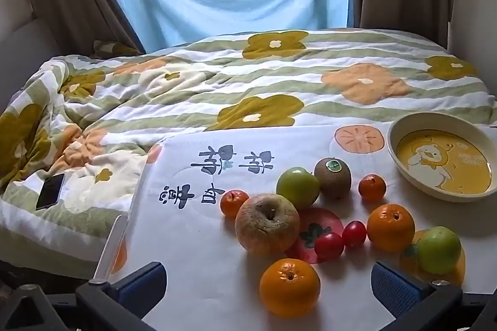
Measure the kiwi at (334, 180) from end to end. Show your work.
Physical size ≈ 5.8 cm
Endpoints: (325, 157), (341, 197)
Apparent size = √((341 - 325)² + (197 - 157)²) = 43 px
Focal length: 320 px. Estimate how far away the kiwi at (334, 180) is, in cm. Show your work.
Depth = focal length × physical size / apparent size = 320 × 5.8 / 43 = 43.2 cm
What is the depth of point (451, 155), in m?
0.445
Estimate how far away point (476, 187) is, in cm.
39.4
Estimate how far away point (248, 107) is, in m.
0.924
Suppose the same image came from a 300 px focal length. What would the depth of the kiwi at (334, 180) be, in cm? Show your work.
Depth = focal length × physical size / apparent size = 300 × 5.8 / 43 = 40.5 cm
